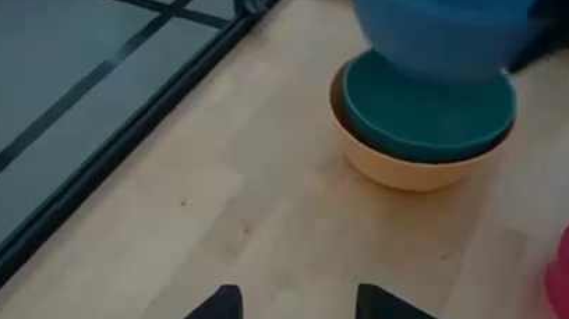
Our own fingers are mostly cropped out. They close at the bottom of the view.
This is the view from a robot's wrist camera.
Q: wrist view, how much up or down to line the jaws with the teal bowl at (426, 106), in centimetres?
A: Up 2.1 cm
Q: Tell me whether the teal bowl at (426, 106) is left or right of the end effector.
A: Right
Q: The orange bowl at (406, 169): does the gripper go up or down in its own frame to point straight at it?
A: Down
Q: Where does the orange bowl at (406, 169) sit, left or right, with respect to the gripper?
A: Right
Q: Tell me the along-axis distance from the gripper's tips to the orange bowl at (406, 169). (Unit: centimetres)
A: 28.6 cm
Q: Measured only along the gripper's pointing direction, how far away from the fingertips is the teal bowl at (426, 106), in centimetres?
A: 32.5 cm
